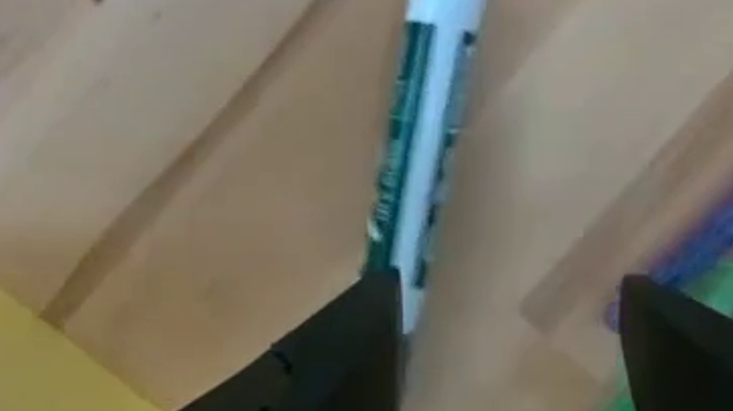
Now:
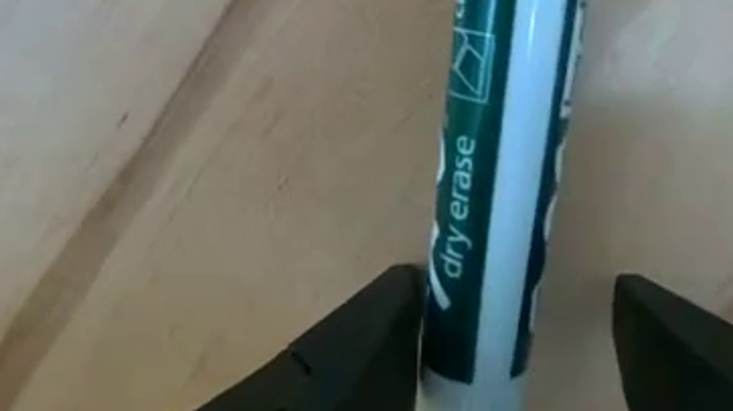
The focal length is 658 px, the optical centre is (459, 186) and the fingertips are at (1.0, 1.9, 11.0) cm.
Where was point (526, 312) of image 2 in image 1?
[423, 246]
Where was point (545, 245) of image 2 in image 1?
[436, 207]
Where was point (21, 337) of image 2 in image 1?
[93, 260]
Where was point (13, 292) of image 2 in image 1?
[94, 227]
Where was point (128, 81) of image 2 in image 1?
[194, 101]
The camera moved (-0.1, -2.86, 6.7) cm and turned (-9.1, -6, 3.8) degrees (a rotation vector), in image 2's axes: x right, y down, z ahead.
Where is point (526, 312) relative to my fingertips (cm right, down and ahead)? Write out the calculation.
In image 1: (423, 246)
Lens distortion: small
Without the rotation = (423, 246) rotated by (9.1, 6, -3.8) degrees = (493, 141)
Shift in y = 141 - 312 = -171 px
Pixels from centre = 141 - 186 = -45 px
Depth = (focal length * move down - pixels from centre * move ahead) / shift = (658 * (-2.86) - (-45) * 6.7) / (-171) = (-1881.88 - (-301.5)) / (-171) = -1580.38 / (-171) = 9.2 cm
Right of the camera = (x - centre x) * depth / focal length = (526 - 459) * 9.2 / 658 = 0.9 cm
Down from the camera = (y - centre y) * depth / focal length = (312 - 186) * 9.2 / 658 = 1.8 cm
Offset = (right, down, depth) - fingertips = (0.9, 1.8, 9.2) - (1.0, 1.9, 11.0) = (-0.1, -0.1, -1.8) cm
Is that point where the fingertips would close? yes
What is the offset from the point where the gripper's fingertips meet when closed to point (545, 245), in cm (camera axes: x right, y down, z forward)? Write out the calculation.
In image 1: (436, 207)
Lens distortion: small
Without the rotation = (436, 207) rotated by (9.1, 6, -3.8) degrees = (503, 101)
Shift in y = 101 - 245 = -144 px
Pixels from centre = 101 - 186 = -85 px
Depth = (focal length * move down - pixels from centre * move ahead) / shift = (658 * (-2.86) - (-85) * 6.7) / (-144) = (-1881.88 - (-569.5)) / (-144) = -1312.38 / (-144) = 9.1 cm
Right of the camera = (x - centre x) * depth / focal length = (545 - 459) * 9.1 / 658 = 1.2 cm
Down from the camera = (y - centre y) * depth / focal length = (245 - 186) * 9.1 / 658 = 0.8 cm
Offset = (right, down, depth) - fingertips = (1.2, 0.8, 9.1) - (1.0, 1.9, 11.0) = (0.2, -1.1, -1.9) cm
Is that point where the fingertips would close? maybe
